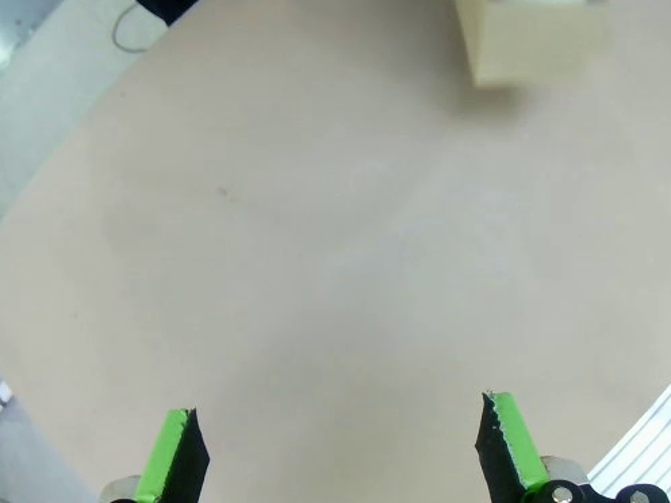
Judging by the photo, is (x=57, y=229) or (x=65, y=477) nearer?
(x=57, y=229)

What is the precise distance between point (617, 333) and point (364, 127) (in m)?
0.30

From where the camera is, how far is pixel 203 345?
42.9 centimetres

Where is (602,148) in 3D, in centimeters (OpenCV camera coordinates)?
(25.4, -10.2, 41.6)

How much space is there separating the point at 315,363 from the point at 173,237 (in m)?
0.17

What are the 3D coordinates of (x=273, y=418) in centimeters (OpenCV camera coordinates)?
(-5.6, 15.0, 42.2)

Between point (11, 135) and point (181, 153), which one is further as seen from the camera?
point (11, 135)

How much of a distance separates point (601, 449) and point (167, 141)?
515 mm

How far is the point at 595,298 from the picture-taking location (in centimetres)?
41.0

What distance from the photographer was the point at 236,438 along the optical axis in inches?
16.65

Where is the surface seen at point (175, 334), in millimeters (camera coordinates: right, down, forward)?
(-148, 75, 431)

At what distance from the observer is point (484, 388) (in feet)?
1.35

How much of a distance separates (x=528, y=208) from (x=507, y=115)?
0.09 meters

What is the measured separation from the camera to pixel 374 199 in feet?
1.40

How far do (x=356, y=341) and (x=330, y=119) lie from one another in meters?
0.20

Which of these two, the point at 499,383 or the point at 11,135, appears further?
the point at 11,135

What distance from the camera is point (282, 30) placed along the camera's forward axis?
440 millimetres

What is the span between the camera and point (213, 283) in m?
0.43

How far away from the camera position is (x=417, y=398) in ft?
1.36

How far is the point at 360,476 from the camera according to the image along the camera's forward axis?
415mm

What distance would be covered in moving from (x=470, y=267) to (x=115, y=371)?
1.136ft
